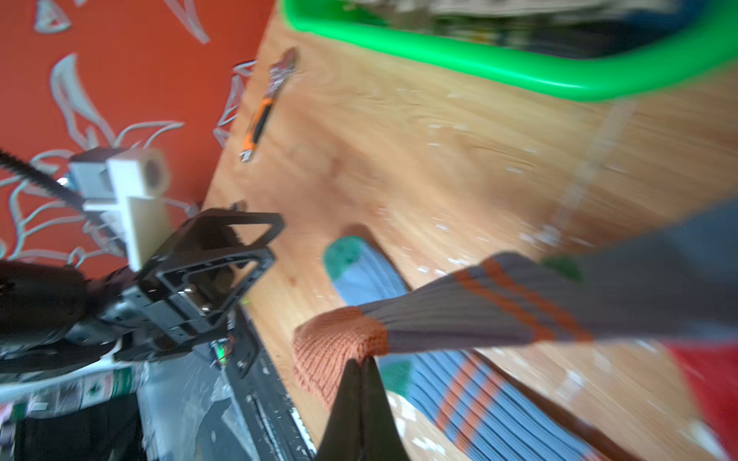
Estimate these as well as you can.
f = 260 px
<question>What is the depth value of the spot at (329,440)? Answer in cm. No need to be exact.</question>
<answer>~6 cm</answer>
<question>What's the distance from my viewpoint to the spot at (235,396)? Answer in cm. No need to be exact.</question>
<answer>~45 cm</answer>
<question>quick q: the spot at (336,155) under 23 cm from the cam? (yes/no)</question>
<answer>No</answer>
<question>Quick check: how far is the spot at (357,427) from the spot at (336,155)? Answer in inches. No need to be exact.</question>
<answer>~13 in</answer>
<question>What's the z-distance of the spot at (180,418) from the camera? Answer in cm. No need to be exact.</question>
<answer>~56 cm</answer>
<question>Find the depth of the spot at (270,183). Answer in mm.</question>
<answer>~451 mm</answer>
